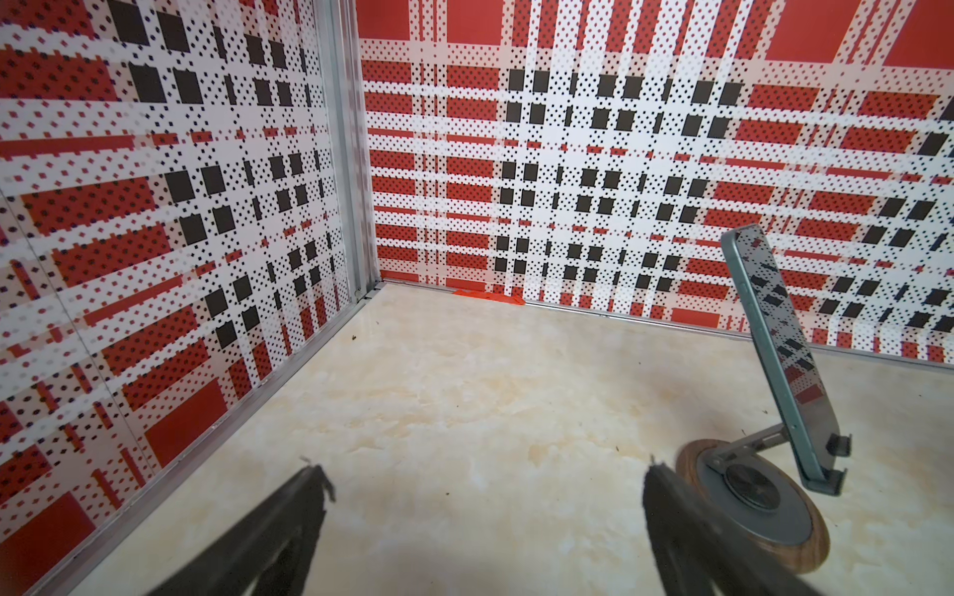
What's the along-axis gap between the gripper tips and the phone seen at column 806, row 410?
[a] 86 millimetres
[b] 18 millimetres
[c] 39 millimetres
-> [a]
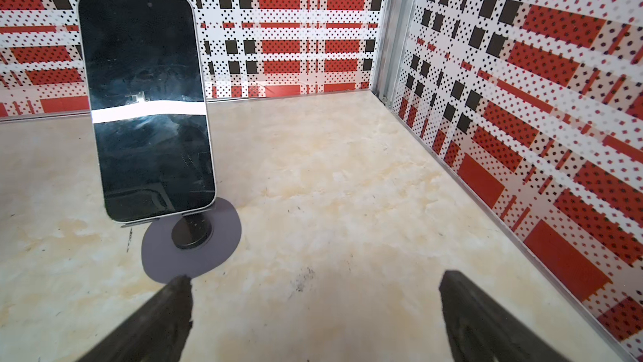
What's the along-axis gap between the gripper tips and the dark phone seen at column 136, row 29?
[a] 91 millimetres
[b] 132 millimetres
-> [b]
